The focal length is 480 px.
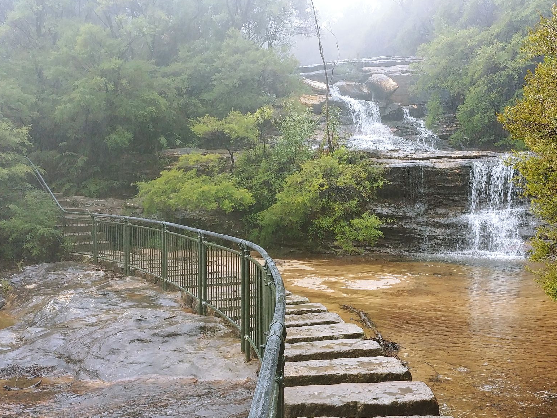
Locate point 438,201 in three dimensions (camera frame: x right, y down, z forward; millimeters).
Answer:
(6374, -281, 18802)

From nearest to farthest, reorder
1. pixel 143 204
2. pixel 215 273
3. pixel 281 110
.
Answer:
pixel 215 273 → pixel 143 204 → pixel 281 110

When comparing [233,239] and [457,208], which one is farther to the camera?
[457,208]

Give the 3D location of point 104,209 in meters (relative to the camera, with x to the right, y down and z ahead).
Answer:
(-6.30, 0.02, 18.03)

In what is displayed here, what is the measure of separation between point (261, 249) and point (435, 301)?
5722 millimetres

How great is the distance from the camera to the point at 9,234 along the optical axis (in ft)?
53.4

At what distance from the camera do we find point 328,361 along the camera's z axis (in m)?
4.02

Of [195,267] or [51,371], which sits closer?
[51,371]

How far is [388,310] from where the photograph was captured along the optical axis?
8.51 meters

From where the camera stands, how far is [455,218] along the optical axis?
18.2 meters

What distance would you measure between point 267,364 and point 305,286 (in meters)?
9.74

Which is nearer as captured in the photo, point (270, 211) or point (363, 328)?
point (363, 328)

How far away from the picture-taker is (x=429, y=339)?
6750mm

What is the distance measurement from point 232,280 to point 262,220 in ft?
38.0

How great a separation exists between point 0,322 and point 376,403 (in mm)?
7609

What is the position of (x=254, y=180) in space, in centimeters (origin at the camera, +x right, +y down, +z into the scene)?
(-91, -109, 1881)

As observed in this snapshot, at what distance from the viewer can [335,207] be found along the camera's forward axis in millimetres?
17184

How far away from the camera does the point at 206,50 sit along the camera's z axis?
27.9 m

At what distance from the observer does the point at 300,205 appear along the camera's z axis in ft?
55.6

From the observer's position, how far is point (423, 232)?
18124 millimetres

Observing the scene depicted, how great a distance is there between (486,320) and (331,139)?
47.6ft

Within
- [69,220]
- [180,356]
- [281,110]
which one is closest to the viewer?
[180,356]

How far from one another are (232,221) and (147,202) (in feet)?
11.1
